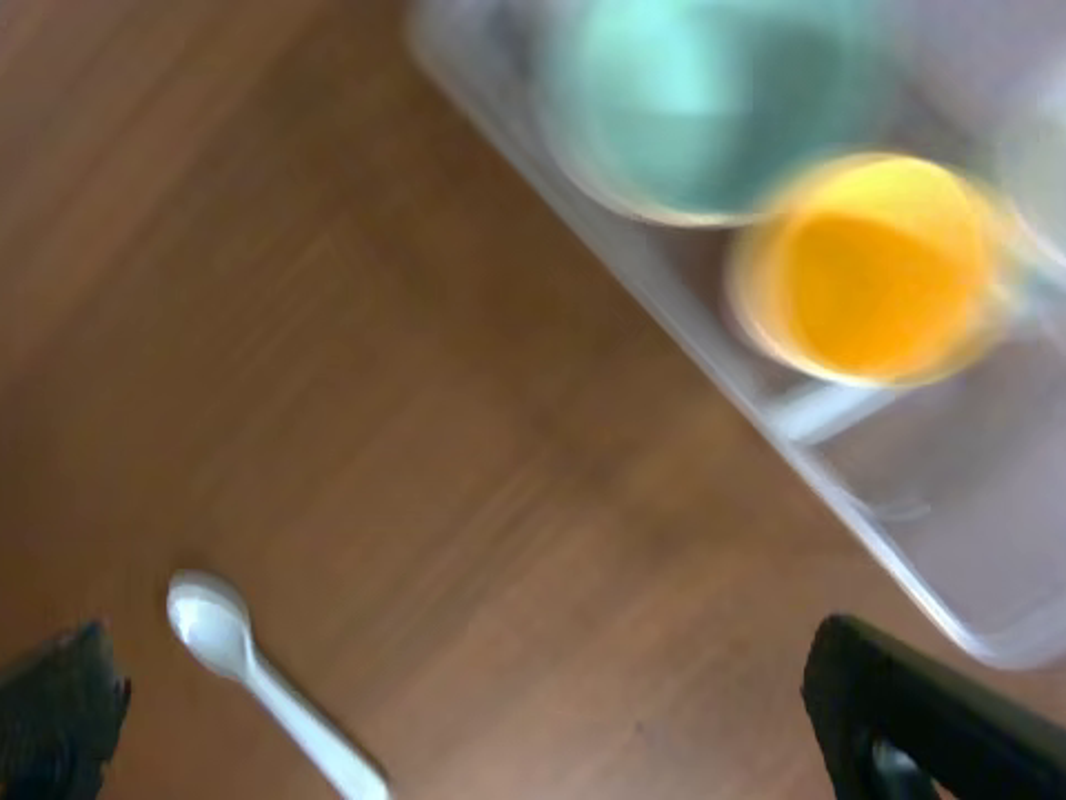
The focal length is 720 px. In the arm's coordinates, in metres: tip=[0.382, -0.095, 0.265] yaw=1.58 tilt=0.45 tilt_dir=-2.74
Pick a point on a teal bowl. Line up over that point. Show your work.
Teal bowl: pixel (702, 92)
Where the gripper would land: (568, 446)
Error right in the picture ≈ 0.059 m
Error up in the picture ≈ 0.164 m
Picture right, in the arm's axes = (cos(yaw), sin(yaw)) = (cos(1.58), sin(1.58)) = (-0.009, 1.000)
Picture up, in the arm's axes = (-sin(yaw), cos(yaw)) = (-1.000, -0.009)
Move = error right × picture right + error up × picture up = 0.059 × (-0.009, 1.000) + 0.164 × (-1.000, -0.009) = (-0.165, 0.058) m
New position = tip + move = (0.382, -0.095) + (-0.165, 0.058) = (0.217, -0.037) m
Length of the move = √((-0.165)² + 0.058²) = 0.175 m
Already lined up (within 0.02 m)? 0.175 ≥ 0.02, so no
